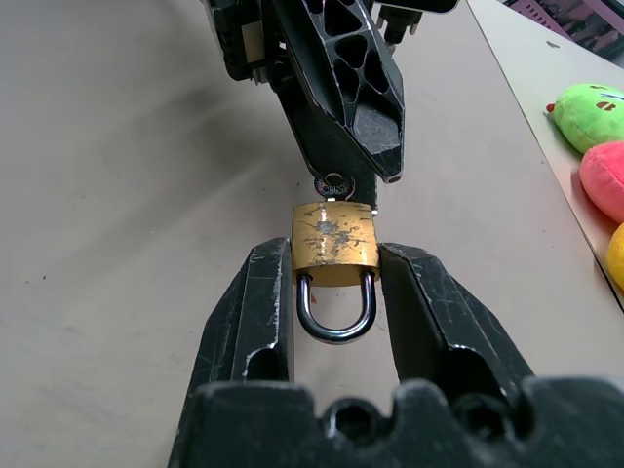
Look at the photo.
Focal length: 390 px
Of pixel <337, 191> and the small shiny brass padlock @ <335, 240>, the camera is closer to the small shiny brass padlock @ <335, 240>.
Of pixel <86, 26> and pixel <331, 336>, the camera is farther from pixel <86, 26>.
For pixel <215, 246> versus pixel <30, 333>, closer to the camera is pixel <30, 333>.
